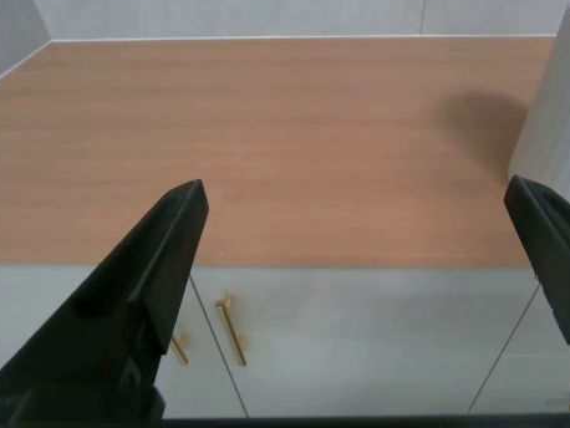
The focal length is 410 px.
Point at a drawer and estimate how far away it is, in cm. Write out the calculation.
Location: (375, 340)
Opposite edges: (218, 342), (503, 343)
Span in the image = √((503 - 218)² + (343 - 342)²) = 285 px
Actual span ≈ 39.6 cm
Depth = focal length × actual span / span in the image = 410 × 39.6 / 285 = 57.0 cm
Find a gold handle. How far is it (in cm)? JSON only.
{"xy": [223, 304], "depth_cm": 46.9}
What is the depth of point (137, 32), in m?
0.87
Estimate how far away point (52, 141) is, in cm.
58.2
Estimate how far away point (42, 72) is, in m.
0.76
